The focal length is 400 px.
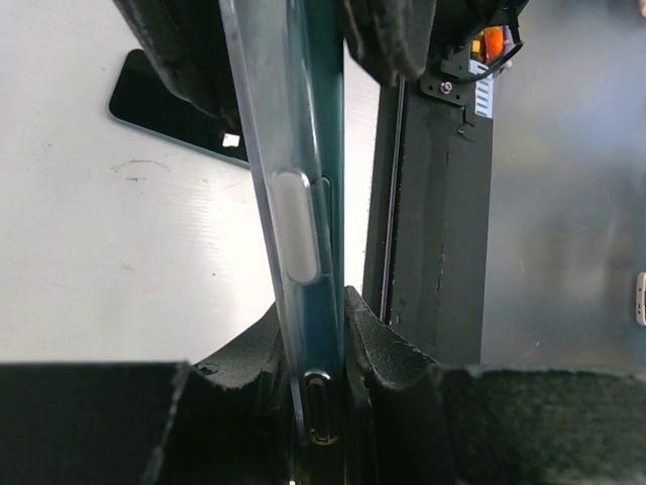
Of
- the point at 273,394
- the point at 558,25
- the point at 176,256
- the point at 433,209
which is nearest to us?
the point at 273,394

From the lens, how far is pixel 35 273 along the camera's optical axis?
31.9 centimetres

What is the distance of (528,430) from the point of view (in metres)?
0.030

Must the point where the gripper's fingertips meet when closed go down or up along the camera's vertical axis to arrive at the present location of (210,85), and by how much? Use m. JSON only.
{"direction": "up", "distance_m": 0.047}

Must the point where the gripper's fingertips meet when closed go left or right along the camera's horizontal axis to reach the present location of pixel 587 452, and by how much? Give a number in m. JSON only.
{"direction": "right", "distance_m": 0.020}

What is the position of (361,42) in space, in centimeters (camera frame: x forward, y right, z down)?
(5.7, 0.6, -2.9)

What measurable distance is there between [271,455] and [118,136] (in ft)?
1.163

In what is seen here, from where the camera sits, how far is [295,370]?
0.086 metres

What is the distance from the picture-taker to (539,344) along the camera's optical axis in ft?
1.649

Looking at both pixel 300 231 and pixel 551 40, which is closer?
pixel 300 231

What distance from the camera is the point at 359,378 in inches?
3.10

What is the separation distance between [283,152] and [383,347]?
0.155ft

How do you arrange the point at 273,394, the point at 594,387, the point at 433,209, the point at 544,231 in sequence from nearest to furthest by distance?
the point at 594,387 → the point at 273,394 → the point at 433,209 → the point at 544,231

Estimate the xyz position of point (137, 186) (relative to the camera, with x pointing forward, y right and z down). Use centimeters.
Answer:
(35.2, -16.6, -5.3)

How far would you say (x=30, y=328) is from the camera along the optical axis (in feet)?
1.034

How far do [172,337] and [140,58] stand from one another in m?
0.254

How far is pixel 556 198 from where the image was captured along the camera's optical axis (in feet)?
1.751

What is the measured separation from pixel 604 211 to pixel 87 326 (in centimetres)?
66.0

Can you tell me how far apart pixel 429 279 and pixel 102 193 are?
0.342m

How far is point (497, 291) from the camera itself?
48.5 cm

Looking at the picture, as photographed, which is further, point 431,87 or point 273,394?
point 431,87

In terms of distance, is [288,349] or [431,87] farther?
[431,87]

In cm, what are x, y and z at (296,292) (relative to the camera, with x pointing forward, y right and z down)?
(7.8, -0.5, 0.9)

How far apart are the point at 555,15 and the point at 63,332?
2.362 ft

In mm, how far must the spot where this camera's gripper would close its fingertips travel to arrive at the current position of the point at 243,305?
243

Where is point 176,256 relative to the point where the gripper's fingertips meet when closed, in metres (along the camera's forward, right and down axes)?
(0.210, -0.134, -0.009)

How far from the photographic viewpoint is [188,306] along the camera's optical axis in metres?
0.359
